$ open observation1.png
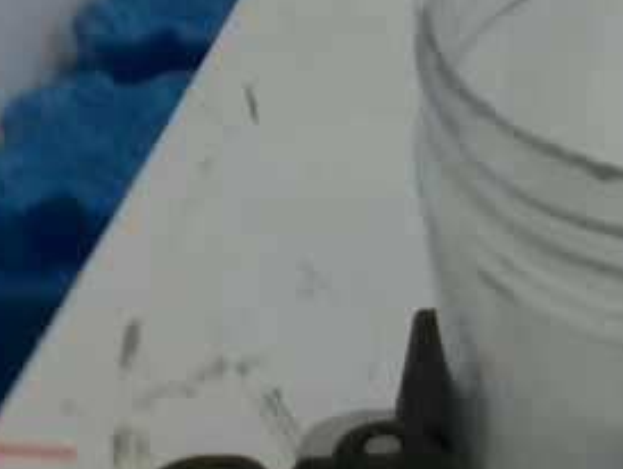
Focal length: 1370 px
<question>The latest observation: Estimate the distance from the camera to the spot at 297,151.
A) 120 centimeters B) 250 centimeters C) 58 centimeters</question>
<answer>C)</answer>
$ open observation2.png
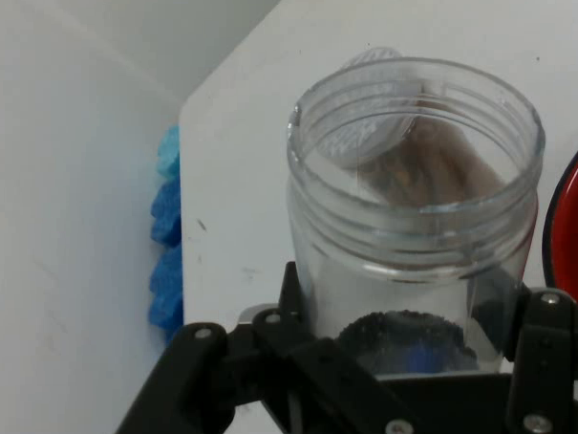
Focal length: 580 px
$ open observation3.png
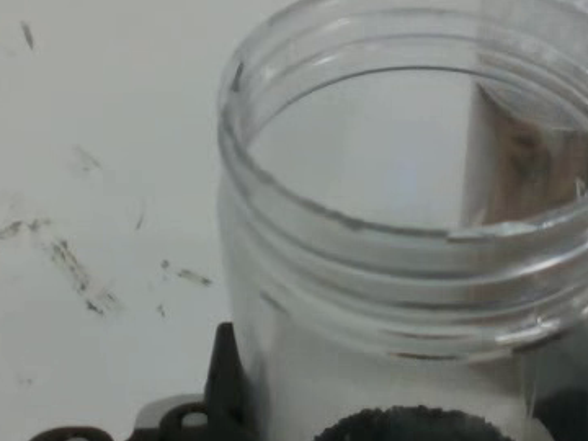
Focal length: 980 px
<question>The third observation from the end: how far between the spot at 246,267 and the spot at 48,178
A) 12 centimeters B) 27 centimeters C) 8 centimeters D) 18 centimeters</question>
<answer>D)</answer>
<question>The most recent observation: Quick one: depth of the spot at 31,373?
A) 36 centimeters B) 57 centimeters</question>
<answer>A)</answer>
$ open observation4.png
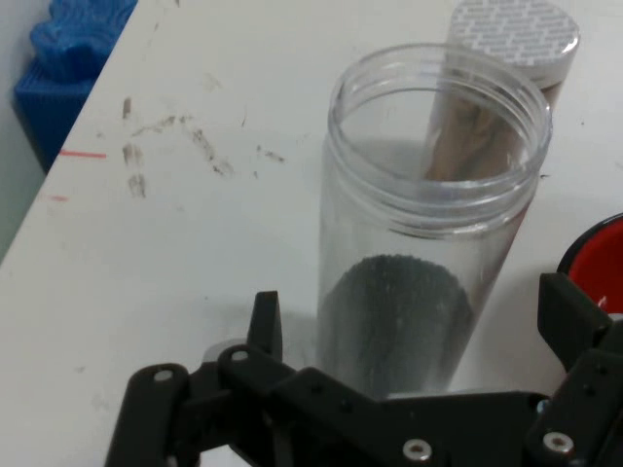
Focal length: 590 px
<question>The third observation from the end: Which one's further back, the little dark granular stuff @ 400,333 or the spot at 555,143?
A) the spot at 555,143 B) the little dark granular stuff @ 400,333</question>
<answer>A)</answer>
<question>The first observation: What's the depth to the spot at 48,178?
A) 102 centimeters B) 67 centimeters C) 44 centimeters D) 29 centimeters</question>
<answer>B)</answer>
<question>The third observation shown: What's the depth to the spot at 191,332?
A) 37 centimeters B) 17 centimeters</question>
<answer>A)</answer>
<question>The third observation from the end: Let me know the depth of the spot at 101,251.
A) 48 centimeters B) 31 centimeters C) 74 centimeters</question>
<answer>C)</answer>
